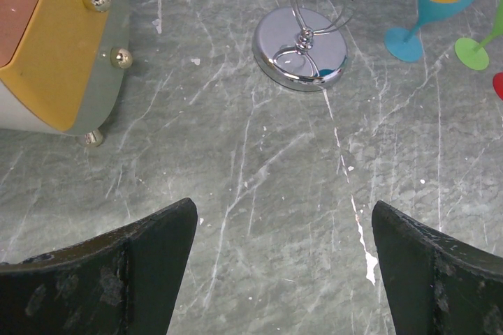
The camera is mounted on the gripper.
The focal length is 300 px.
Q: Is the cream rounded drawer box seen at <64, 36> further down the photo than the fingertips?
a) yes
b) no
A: b
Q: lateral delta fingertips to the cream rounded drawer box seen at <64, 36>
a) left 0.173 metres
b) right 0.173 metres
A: a
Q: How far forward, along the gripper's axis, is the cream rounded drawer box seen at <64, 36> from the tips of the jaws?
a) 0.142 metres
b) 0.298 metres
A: a
